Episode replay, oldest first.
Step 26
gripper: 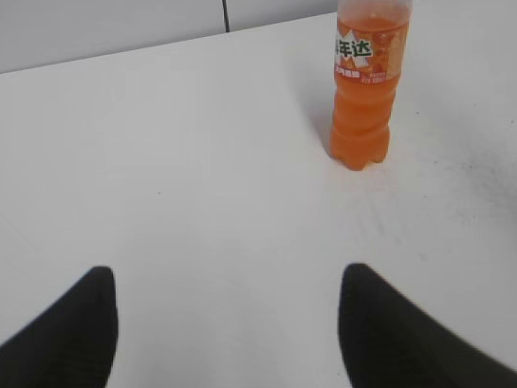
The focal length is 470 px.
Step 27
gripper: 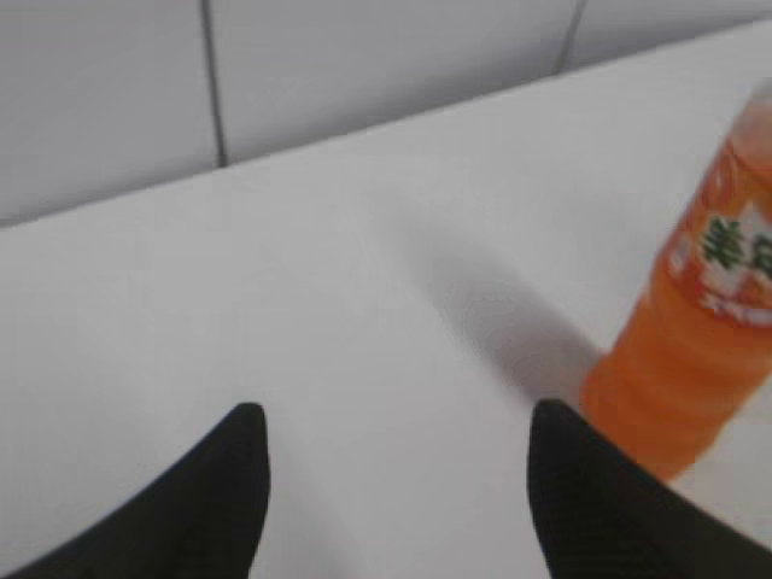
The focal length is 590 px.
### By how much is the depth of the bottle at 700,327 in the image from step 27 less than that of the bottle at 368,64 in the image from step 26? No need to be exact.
7 in

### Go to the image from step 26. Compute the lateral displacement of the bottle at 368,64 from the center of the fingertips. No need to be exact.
5 in to the right

